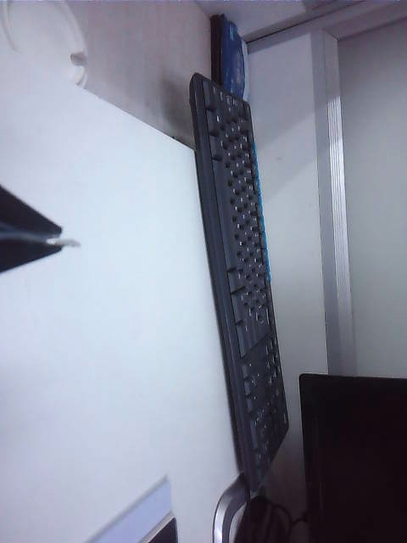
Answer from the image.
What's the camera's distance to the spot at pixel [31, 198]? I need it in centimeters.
about 22.1 cm
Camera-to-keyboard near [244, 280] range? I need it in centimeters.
about 42.7 cm
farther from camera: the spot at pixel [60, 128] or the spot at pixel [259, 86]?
the spot at pixel [259, 86]
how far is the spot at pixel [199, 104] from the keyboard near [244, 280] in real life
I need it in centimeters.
about 18.5 cm
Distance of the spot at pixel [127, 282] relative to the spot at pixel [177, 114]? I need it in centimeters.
about 25.7 cm
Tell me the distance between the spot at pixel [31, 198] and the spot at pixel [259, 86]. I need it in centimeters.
about 50.1 cm
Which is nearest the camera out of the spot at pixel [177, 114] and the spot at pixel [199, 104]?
the spot at pixel [199, 104]
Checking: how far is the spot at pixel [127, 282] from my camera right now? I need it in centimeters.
about 29.0 cm
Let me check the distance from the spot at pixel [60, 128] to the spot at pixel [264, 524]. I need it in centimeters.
about 43.9 cm
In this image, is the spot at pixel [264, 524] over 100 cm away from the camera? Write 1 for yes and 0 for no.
0
